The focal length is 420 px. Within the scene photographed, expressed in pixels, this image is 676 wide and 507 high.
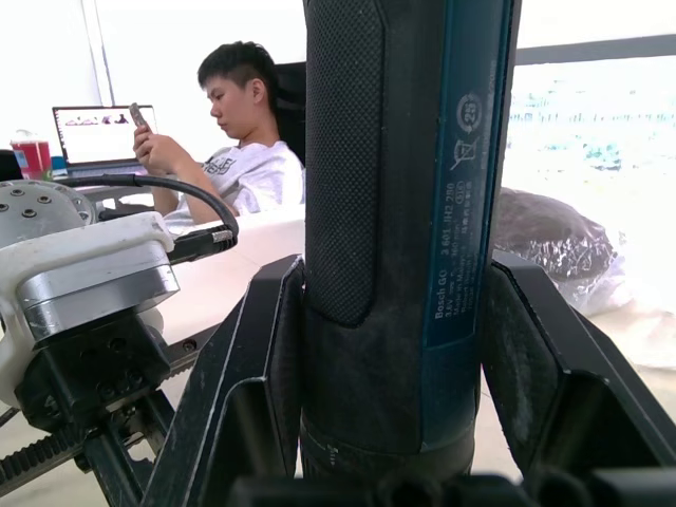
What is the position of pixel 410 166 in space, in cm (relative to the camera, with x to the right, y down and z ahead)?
(1.1, -1.3, 6.5)

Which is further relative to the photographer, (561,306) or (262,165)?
(262,165)

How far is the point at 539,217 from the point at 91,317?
1.322 ft

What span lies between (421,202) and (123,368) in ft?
0.42

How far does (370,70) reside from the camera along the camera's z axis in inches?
2.47

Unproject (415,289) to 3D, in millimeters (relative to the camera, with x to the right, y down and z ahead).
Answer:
(13, 7, 70)

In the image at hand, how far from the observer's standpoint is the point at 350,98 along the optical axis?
65 mm

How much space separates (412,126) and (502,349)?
0.138 feet

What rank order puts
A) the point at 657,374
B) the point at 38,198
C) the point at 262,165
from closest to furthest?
the point at 38,198, the point at 657,374, the point at 262,165

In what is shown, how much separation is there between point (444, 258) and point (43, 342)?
12.2 cm

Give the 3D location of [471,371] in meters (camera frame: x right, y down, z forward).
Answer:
(0.026, 0.023, 0.078)

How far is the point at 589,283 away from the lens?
14.87 inches

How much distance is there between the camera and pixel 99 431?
0.472 ft

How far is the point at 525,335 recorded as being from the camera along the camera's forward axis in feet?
0.22

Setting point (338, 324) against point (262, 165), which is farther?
point (262, 165)

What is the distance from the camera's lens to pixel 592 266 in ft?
1.24

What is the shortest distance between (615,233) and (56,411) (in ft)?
1.45

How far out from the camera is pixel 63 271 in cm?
11.5

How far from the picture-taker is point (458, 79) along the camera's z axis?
62 millimetres

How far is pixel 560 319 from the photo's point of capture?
0.07 metres

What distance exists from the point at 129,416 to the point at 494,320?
137 mm

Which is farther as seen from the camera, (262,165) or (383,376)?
(262,165)

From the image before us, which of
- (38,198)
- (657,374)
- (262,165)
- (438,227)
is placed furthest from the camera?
(262,165)
